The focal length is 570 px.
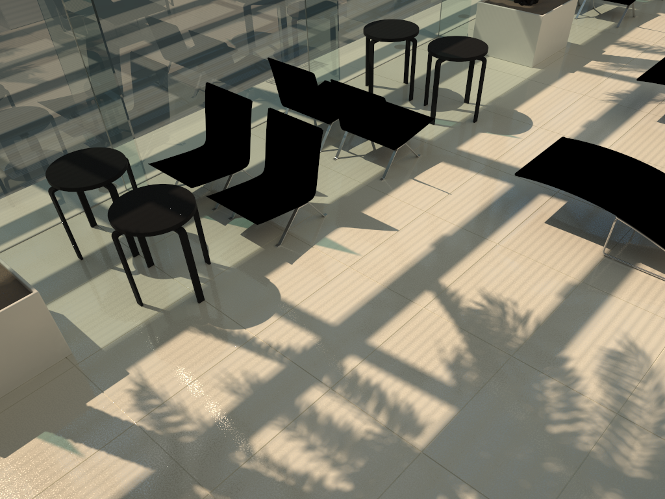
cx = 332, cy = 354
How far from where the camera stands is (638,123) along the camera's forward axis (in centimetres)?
668

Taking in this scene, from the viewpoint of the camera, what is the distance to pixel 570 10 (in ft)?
25.9

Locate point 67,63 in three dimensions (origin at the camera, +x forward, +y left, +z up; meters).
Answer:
(5.01, 2.34, 2.58)

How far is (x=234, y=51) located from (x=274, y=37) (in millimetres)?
606

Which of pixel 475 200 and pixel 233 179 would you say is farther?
pixel 233 179

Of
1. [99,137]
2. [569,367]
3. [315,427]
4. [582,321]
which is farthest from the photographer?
[99,137]

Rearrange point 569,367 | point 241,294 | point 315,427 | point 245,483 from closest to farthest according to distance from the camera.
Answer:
point 245,483 → point 315,427 → point 569,367 → point 241,294

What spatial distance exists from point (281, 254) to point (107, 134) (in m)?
2.19

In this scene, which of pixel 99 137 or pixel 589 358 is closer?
pixel 589 358

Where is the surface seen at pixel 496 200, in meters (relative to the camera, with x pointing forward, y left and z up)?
(5.70, -1.65, 1.55)

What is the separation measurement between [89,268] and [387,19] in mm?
5457

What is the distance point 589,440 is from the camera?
12.3 feet

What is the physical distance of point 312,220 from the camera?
18.3 feet

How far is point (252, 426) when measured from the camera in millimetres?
3926

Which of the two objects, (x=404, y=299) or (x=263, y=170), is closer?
(x=404, y=299)

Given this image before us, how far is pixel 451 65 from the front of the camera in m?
8.02

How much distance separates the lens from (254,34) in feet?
20.6

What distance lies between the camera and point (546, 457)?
3.68 metres

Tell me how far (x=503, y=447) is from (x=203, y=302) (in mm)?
2687

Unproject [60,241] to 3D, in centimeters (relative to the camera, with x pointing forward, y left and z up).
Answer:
(548, 263, 110)

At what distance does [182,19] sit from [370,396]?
4292 mm

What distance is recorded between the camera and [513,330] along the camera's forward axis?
4.47 metres

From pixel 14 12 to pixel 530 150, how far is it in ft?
16.8
